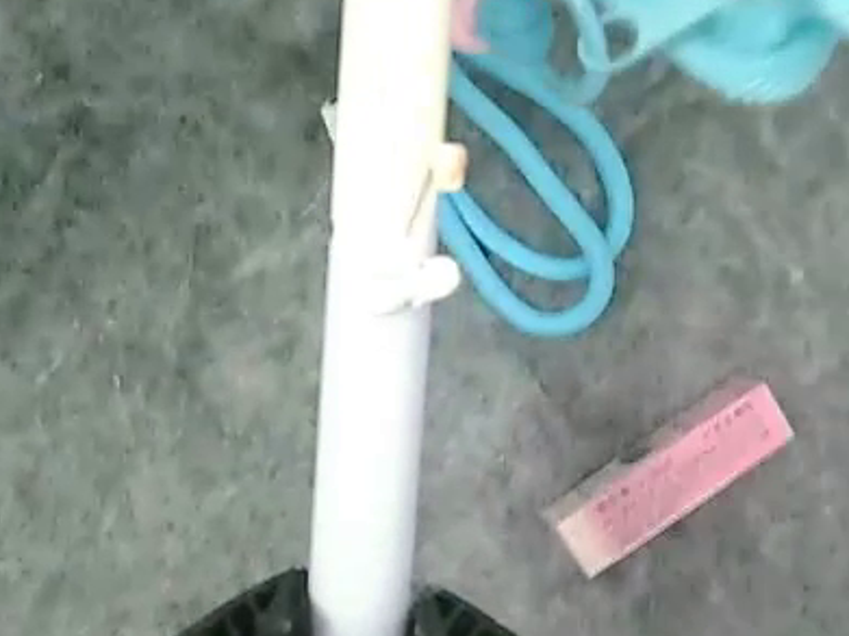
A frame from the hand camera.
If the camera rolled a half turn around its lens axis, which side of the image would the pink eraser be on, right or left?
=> Left.
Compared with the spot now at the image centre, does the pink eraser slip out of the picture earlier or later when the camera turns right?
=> Later.
